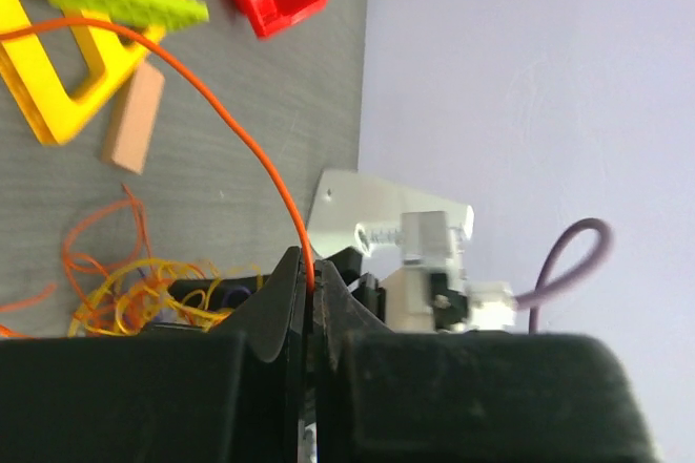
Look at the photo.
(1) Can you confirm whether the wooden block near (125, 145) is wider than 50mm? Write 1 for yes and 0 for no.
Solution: 0
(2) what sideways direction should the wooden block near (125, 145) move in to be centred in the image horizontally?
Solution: Right.
